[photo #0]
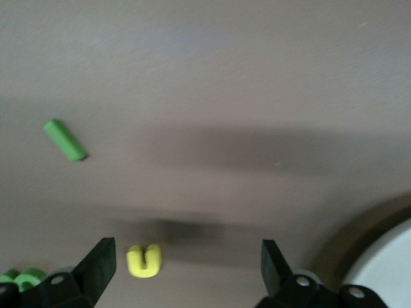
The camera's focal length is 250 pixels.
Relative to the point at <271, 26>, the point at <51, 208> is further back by 0.030 metres.
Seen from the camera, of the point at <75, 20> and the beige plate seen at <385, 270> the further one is the beige plate seen at <385, 270>.
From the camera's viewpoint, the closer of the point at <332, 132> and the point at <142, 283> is the point at <332, 132>.
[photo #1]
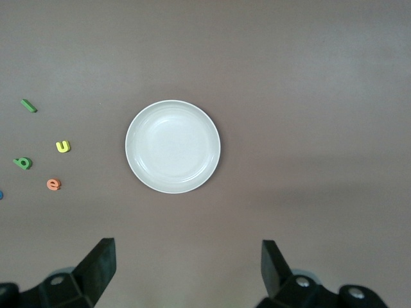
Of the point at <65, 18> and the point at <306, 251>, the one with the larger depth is the point at <306, 251>.
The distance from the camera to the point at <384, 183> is 0.561 metres.
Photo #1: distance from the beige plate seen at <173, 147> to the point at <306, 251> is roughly 0.400 metres
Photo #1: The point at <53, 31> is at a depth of 0.497 metres.
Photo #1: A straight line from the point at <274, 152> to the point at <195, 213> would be 0.225 metres long.
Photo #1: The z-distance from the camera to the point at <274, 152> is 0.546 metres.
